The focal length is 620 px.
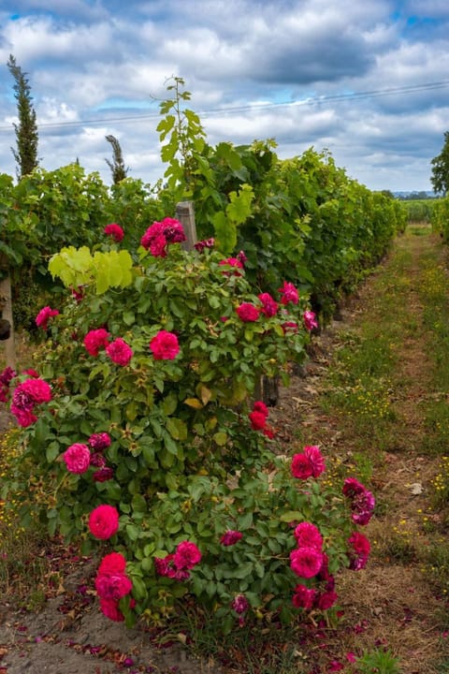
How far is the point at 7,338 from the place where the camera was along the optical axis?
6.27m

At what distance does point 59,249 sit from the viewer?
655cm

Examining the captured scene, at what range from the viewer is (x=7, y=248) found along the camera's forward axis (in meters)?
5.76

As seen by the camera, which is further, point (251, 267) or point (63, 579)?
point (251, 267)

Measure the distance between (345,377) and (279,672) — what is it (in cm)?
486

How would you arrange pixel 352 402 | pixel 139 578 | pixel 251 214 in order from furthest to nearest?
1. pixel 352 402
2. pixel 251 214
3. pixel 139 578

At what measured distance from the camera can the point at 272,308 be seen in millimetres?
3064

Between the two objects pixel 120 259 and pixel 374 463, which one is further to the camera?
pixel 374 463

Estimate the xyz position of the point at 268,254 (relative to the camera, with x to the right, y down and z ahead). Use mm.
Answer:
(355, -661, 4918)

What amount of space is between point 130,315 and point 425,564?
224 cm

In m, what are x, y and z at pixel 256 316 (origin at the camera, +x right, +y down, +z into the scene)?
(0.15, -0.10, 2.92)

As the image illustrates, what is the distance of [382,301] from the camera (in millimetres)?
12656

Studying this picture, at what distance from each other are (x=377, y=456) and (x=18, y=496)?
10.2 feet

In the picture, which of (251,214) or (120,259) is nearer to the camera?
(120,259)

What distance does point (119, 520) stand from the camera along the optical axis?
2.67 m

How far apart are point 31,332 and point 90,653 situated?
458 cm

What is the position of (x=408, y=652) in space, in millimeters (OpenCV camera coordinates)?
(853, 1466, 2859)

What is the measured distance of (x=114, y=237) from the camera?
349cm

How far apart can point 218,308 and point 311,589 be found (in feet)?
4.38

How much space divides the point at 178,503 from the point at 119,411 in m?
0.49

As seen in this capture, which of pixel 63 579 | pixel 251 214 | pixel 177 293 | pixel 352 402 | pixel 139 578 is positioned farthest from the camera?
pixel 352 402

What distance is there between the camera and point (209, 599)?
9.13 ft

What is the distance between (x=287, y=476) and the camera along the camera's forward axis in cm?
309
